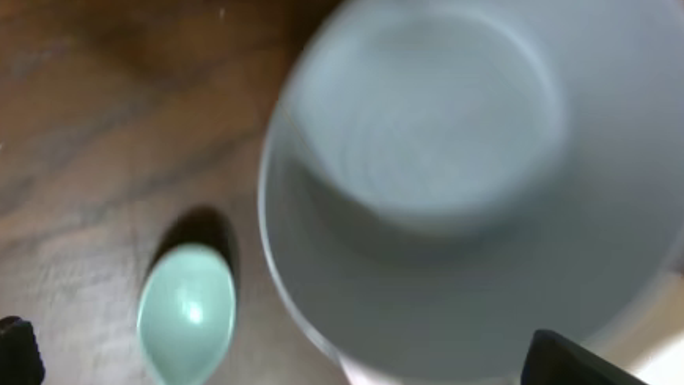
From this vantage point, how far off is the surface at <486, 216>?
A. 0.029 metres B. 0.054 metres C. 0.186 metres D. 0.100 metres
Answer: C
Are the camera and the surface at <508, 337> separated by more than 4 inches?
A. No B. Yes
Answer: B
